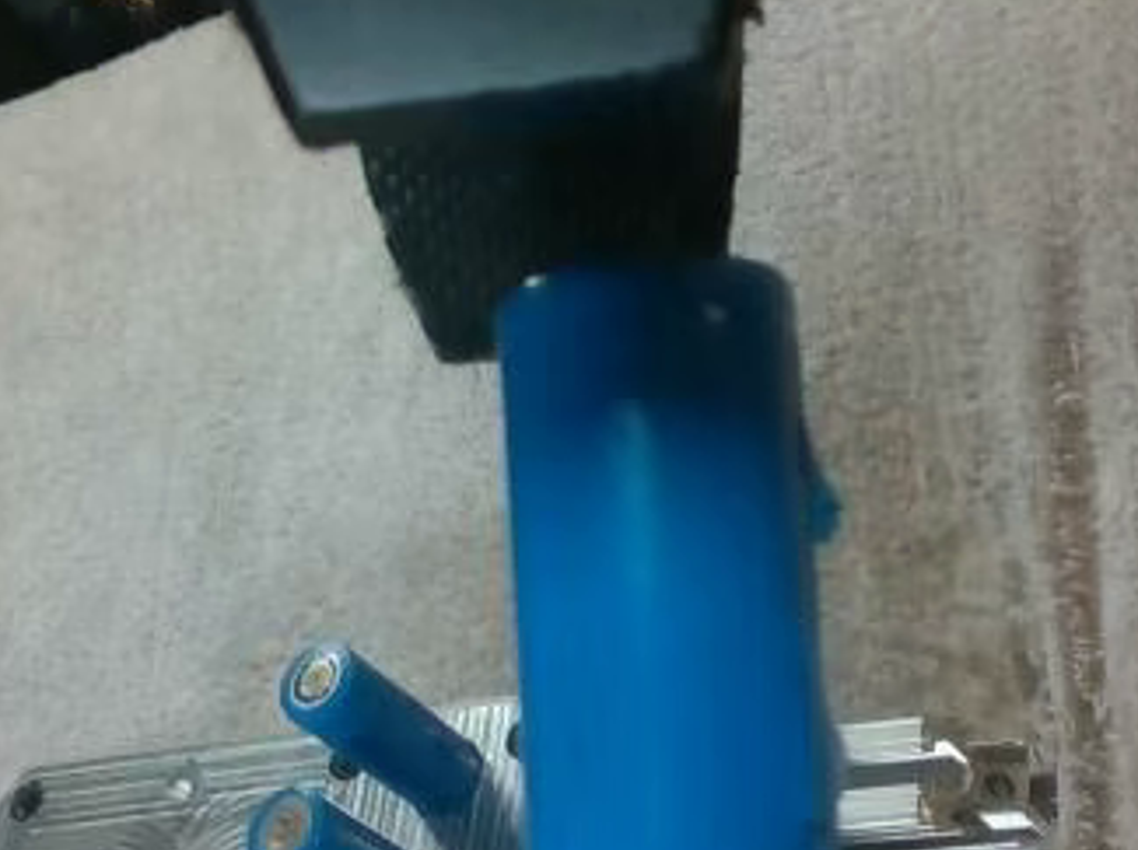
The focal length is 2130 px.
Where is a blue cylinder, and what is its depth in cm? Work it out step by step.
Pixel: (663, 568)
Endpoints: (530, 848), (827, 830)
Apparent span = sqrt((827 - 530)**2 + (848 - 830)**2) = 298 px
True span ~ 1.4 cm
Depth = focal length * true span / apparent span = 2130 * 1.4 / 298 = 10.0 cm
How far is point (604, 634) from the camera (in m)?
0.102
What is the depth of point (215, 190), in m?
0.687
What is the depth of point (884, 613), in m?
0.483
